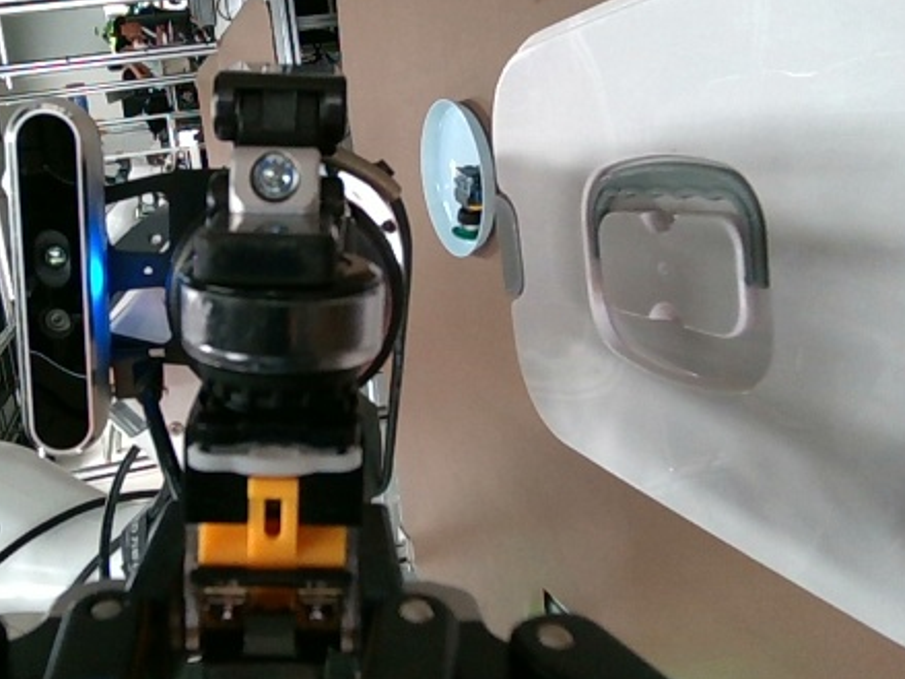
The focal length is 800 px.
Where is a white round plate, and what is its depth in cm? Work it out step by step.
Pixel: (456, 139)
Opposite edges: (450, 103), (466, 255)
Apparent size = √((466 − 450)² + (255 − 103)²) = 153 px
Real size ≈ 17.5 cm
Depth = focal length × real size ÷ apparent size = 800 × 17.5 ÷ 153 = 91.5 cm
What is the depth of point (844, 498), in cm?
26.6
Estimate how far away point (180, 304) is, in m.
0.15
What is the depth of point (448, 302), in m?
1.05
